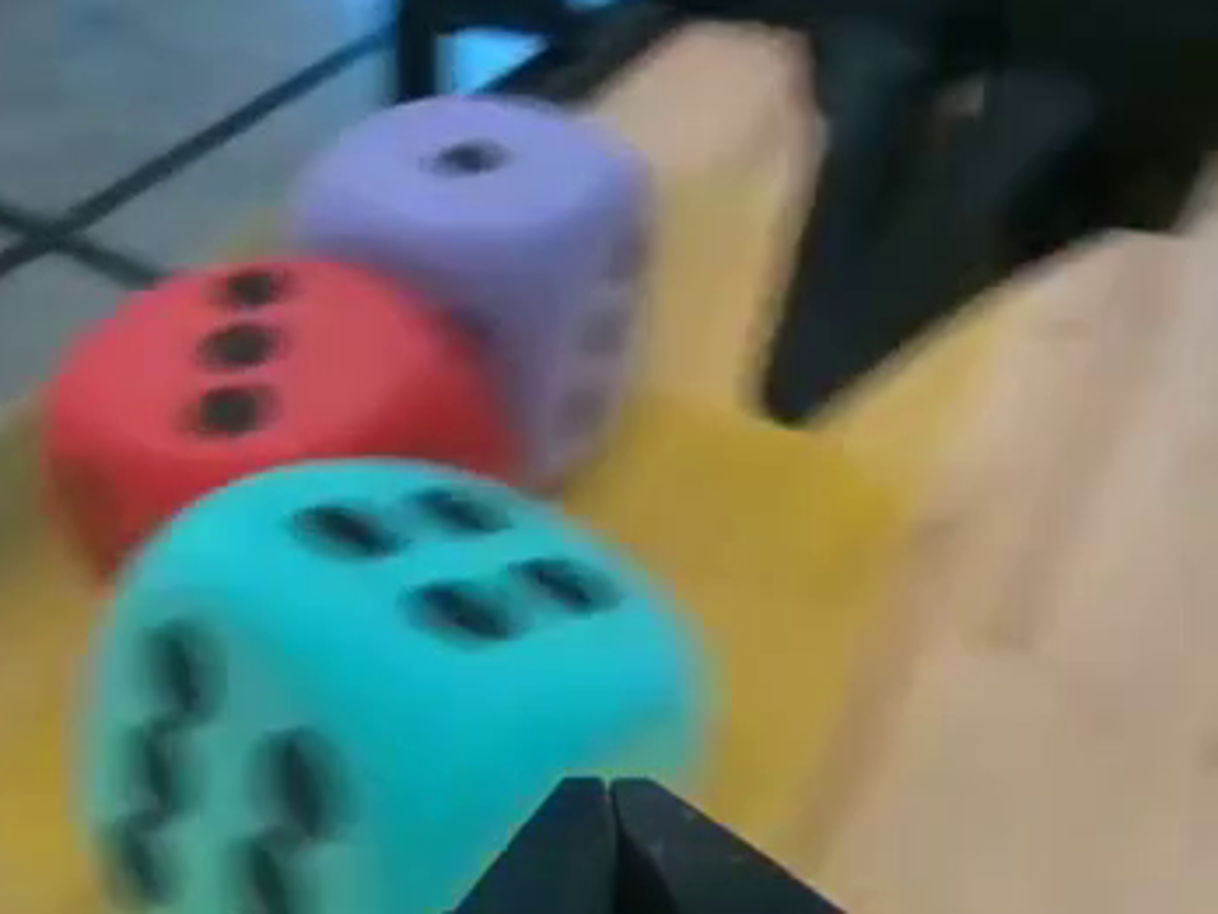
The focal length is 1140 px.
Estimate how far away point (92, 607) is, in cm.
28.6
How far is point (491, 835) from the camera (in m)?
0.151
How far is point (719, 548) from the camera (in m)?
0.313
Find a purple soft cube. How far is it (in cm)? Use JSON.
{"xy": [491, 243], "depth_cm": 26.6}
